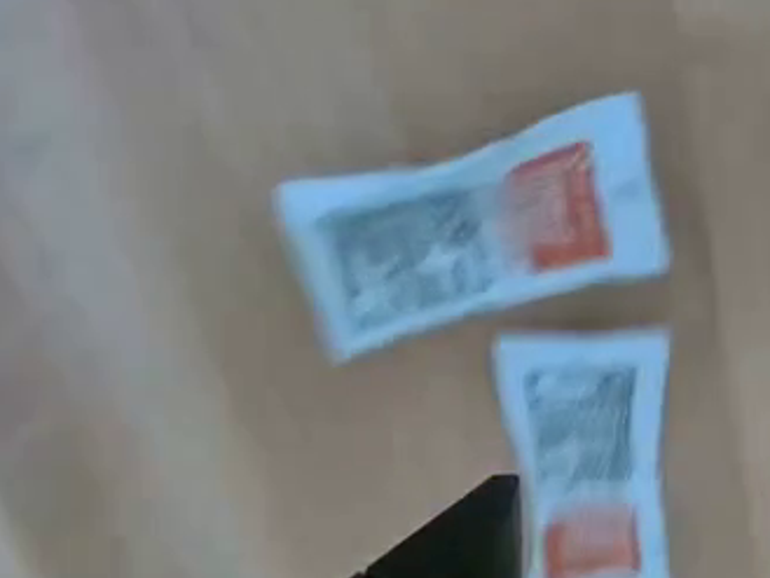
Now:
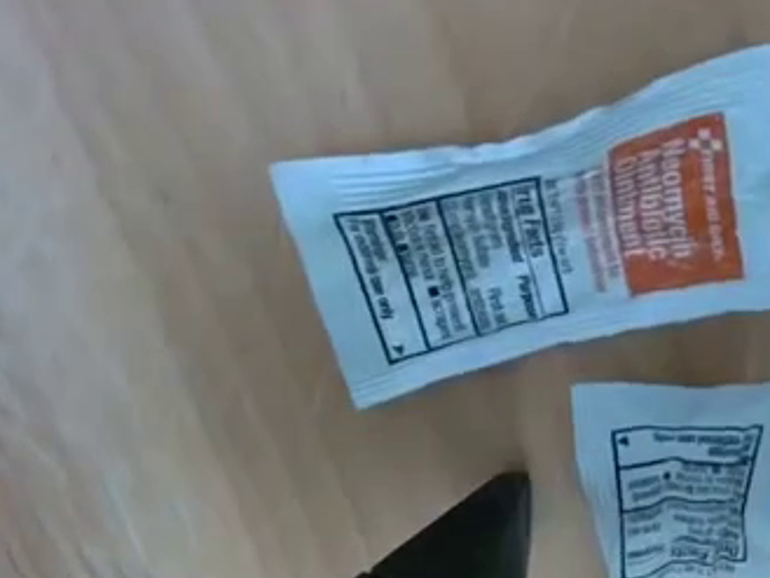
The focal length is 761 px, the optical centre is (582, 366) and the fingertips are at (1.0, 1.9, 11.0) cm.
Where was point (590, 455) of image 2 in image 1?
[512, 393]
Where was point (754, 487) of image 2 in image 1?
[634, 414]
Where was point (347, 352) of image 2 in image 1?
[330, 320]
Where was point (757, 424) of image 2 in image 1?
[632, 366]
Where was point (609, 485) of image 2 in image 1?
[527, 417]
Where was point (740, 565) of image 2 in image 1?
[629, 476]
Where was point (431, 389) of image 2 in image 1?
[392, 347]
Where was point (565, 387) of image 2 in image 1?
[491, 342]
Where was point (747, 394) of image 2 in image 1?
[622, 343]
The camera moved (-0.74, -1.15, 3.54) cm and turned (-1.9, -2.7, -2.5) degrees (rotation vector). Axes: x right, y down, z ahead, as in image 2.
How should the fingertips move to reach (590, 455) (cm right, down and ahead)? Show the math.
Same point in image 1: (512, 393)
Lens distortion: small
Corrected for the turn = (512, 393) rotated by (1.9, 2.7, 2.5) degrees = (548, 365)
Parallax in y = 365 − 455 = -90 px
Pixels from centre = 365 − 366 = -1 px
Depth = (focal length × move down − pixels from centre × move ahead) / parallax = (761 × (-1.15) − (-1) × 3.54) / (-90) = (-875.15 − (-3.54)) / (-90) = -871.61 / (-90) = 9.7 cm
Right of the camera = (x − centre x) × depth / focal length = (590 − 582) × 9.7 / 761 = 0.1 cm
Down from the camera = (y − centre y) × depth / focal length = (455 − 366) × 9.7 / 761 = 1.1 cm
From the fingertips = (right, down, depth) − fingertips = (0.1, 1.1, 9.7) − (1.0, 1.9, 11.0) = (-0.9, -0.8, -1.3) cm
Between the fingers? maybe
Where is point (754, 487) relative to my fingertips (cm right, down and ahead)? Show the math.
Same point in image 1: (634, 414)
Lens distortion: small
Corrected for the turn = (634, 414) rotated by (1.9, 2.7, 2.5) degrees = (668, 392)
Parallax in y = 392 − 487 = -95 px
Pixels from centre = 392 − 366 = 26 px
Depth = (focal length × move down − pixels from centre × move ahead) / parallax = (761 × (-1.15) − 26 × 3.54) / (-95) = (-875.15 − 92.04) / (-95) = -967.19 / (-95) = 10.2 cm
Right of the camera = (x − centre x) × depth / focal length = (754 − 582) × 10.2 / 761 = 2.3 cm
Down from the camera = (y − centre y) × depth / focal length = (487 − 366) × 10.2 / 761 = 1.6 cm
From the fingertips = (right, down, depth) − fingertips = (2.3, 1.6, 10.2) − (1.0, 1.9, 11.0) = (1.3, -0.3, -0.8) cm
Between the fingers? yes
